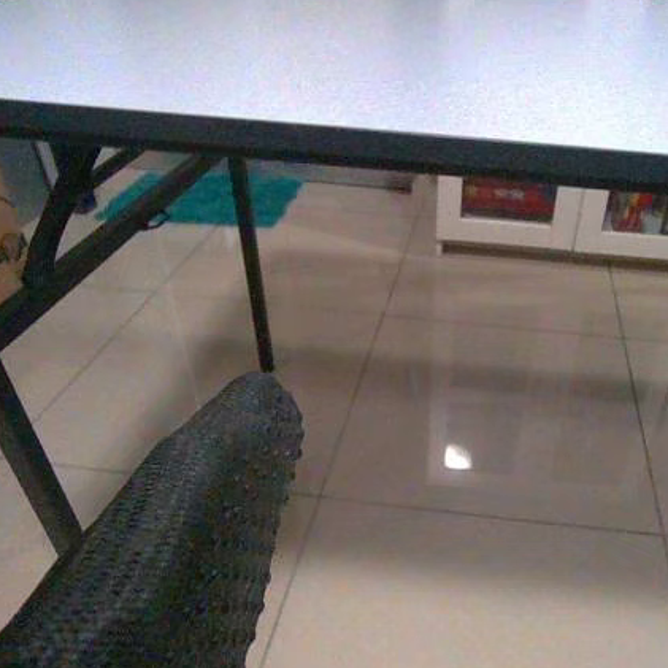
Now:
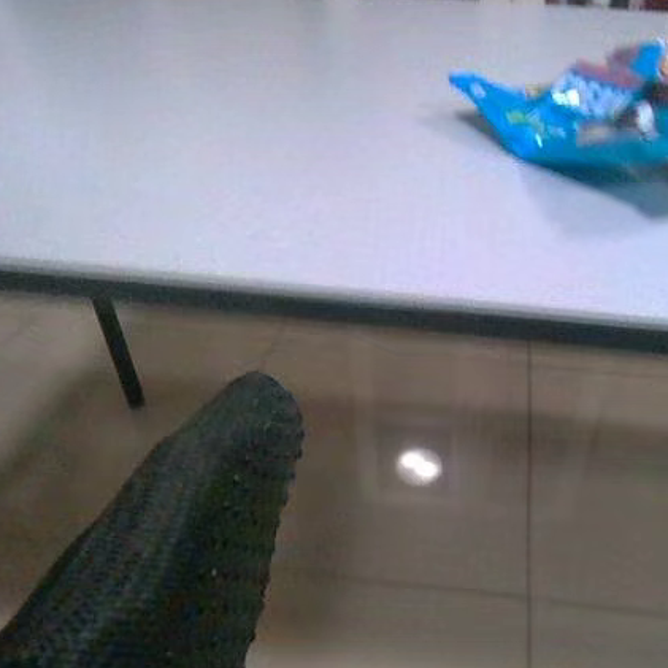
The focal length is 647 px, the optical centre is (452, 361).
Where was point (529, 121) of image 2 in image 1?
out of view
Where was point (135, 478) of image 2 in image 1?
on the gripper
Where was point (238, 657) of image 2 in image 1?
on the gripper
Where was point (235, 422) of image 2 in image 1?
on the gripper
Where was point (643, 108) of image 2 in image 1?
out of view
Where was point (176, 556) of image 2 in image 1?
on the gripper
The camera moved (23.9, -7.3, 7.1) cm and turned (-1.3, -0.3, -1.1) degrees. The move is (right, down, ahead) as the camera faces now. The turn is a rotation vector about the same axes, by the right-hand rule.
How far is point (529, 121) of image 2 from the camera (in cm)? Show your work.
In image 1: out of view, so can't triangulate
Estimated depth ≈ 38.7 cm
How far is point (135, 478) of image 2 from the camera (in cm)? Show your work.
In image 1: it moves with the camera, so can't triangulate
Estimated depth ≈ 7.1 cm
